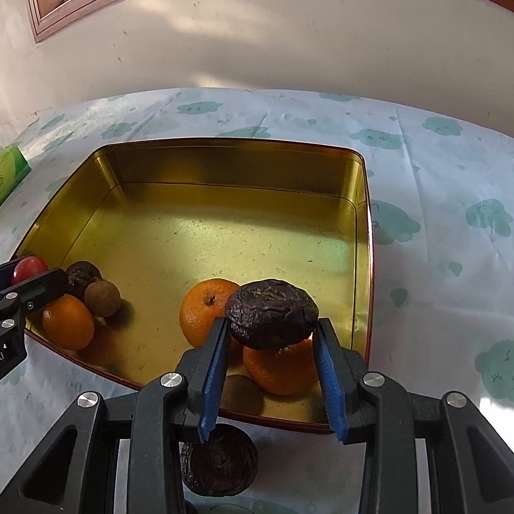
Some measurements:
In a horizontally flipped copy of this photo, is the glossy dark fruit seen at x=268, y=314 to the right or left of the tomato seen at x=31, y=266?
Answer: left
If a finger tracing straight across the picture must touch the dark wrinkled fruit seen at x=80, y=274 before the glossy dark fruit seen at x=268, y=314, does it start from the right or left?
Answer: left
Suppose the dark wrinkled fruit seen at x=80, y=274 were placed in the glossy dark fruit seen at x=268, y=314's spot. Would it appear larger in the camera image than it does now?
Answer: yes
